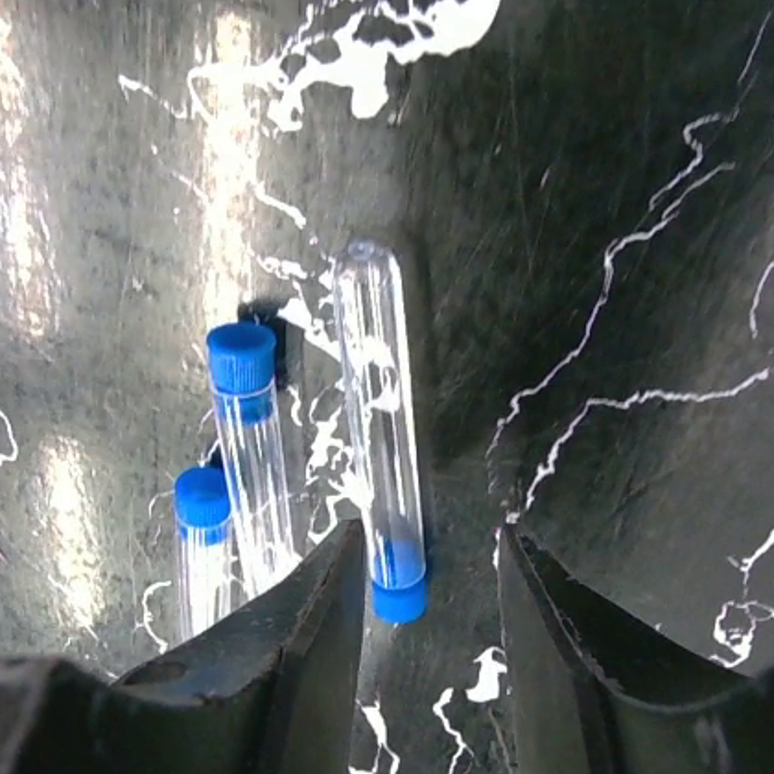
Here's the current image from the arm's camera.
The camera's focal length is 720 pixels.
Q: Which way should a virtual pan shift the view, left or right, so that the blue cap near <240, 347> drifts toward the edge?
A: right
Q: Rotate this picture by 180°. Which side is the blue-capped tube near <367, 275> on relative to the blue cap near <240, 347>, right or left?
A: left
